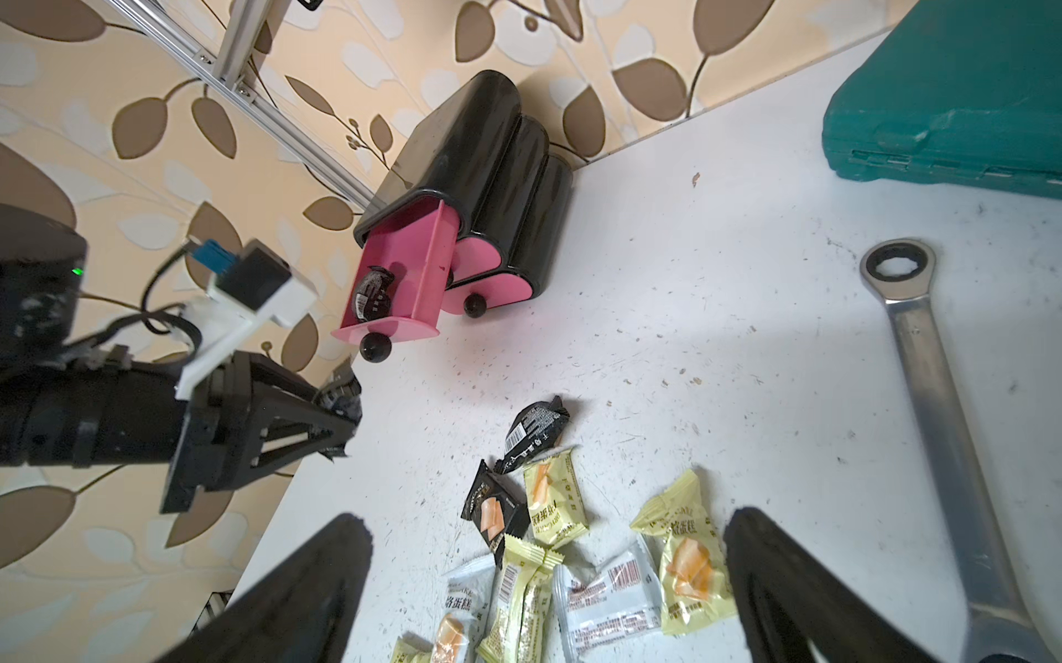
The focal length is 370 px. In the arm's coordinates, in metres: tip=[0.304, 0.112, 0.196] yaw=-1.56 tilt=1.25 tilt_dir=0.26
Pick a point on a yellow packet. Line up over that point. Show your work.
Yellow packet: at (672, 519)
Spot straight below the gripper: (735, 607)
Gap right in the picture ≈ -0.018 m
Gap up in the picture ≈ 0.041 m
Picture right, in the arm's axes = (cos(yaw), sin(yaw)) = (cos(-1.56), sin(-1.56)) = (0.011, -1.000)
Picture up, in the arm's axes = (-sin(yaw), cos(yaw)) = (1.000, 0.011)
Move = gap right × picture right + gap up × picture up = -0.018 × (0.011, -1.000) + 0.041 × (1.000, 0.011) = (0.041, 0.018) m
Target = tip + move = (0.304, 0.112) + (0.041, 0.018) = (0.345, 0.130) m
Distance to move = √(0.041² + 0.018²) = 0.045 m
Lined up before the move (within 0.02 m)? 0.045 ≥ 0.02, so no
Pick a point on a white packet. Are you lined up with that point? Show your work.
White packet: at (470, 581)
Spot straight below the gripper: (735, 607)
Gap right in the picture ≈ -0.203 m
Gap up in the picture ≈ 0.027 m
Picture right, in the arm's axes = (cos(yaw), sin(yaw)) = (cos(-1.56), sin(-1.56)) = (0.011, -1.000)
Picture up, in the arm's axes = (-sin(yaw), cos(yaw)) = (1.000, 0.011)
Move = gap right × picture right + gap up × picture up = -0.203 × (0.011, -1.000) + 0.027 × (1.000, 0.011) = (0.025, 0.203) m
Target = tip + move = (0.304, 0.112) + (0.025, 0.203) = (0.329, 0.315) m
Distance to move = √(0.025² + 0.203²) = 0.205 m
Lined up (within 0.02 m)? 0.205 ≥ 0.02, so no
